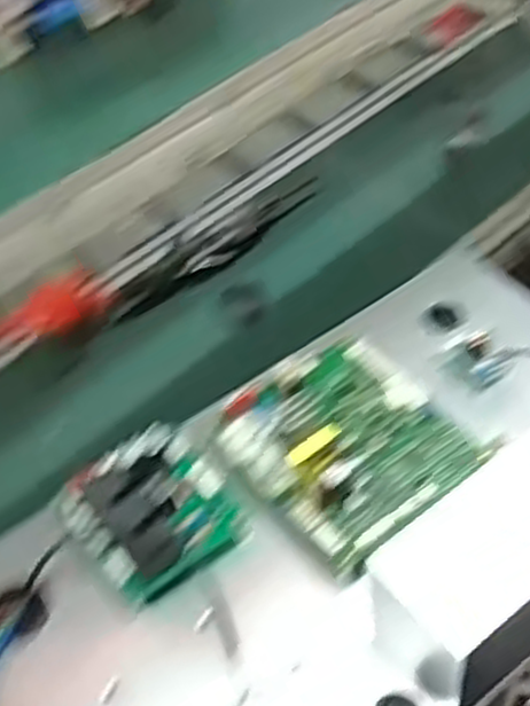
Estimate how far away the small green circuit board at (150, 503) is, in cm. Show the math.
Endpoints: (86, 556), (217, 466)
Real span ~ 10.1 cm
Span in pixels = sqrt((217 - 86)**2 + (556 - 466)**2) = 159 px
Focal length ~ 880 px
Distance from the camera = focal length * real span / span in pixels = 880 * 10.1 / 159 = 55.9 cm
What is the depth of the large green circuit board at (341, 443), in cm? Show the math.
Endpoints: (276, 366), (424, 513)
Real span ~ 13.8 cm
Span in pixels = sqrt((424 - 276)**2 + (513 - 366)**2) = 209 px
Distance from the camera = focal length * real span / span in pixels = 880 * 13.8 / 209 = 58.1 cm
